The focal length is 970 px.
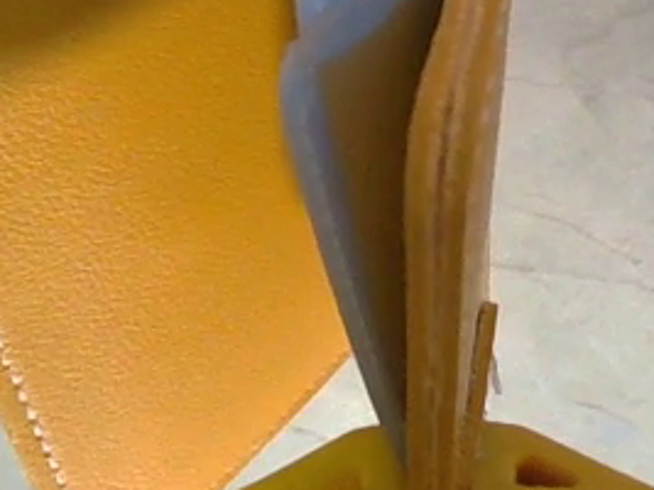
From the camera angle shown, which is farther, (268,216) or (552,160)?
(552,160)

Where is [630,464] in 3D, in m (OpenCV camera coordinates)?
(0.078, 0.056, 0.247)

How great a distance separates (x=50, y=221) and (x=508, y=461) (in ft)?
0.169

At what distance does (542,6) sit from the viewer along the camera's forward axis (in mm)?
237

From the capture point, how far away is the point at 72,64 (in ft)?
0.314

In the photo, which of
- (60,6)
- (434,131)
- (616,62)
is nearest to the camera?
(434,131)

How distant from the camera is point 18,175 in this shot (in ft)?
0.318

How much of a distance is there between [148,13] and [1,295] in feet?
0.105

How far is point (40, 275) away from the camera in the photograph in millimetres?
104

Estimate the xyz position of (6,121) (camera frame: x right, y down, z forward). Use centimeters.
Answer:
(-3.0, -1.2, 9.3)

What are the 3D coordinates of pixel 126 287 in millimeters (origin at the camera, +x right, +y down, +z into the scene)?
(-22, 4, 112)

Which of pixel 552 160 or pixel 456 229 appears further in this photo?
pixel 552 160

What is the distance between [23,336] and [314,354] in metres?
0.048

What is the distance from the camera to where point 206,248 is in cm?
11.9

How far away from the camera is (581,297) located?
0.245m

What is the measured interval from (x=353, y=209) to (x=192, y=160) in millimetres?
50

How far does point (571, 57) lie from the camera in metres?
0.236

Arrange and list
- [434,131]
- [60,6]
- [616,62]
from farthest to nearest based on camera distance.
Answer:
1. [616,62]
2. [60,6]
3. [434,131]

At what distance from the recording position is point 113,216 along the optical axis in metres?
0.107

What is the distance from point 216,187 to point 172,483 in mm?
40

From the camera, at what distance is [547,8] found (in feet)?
0.777

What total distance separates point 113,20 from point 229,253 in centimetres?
3.5

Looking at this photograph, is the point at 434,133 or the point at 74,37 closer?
the point at 434,133
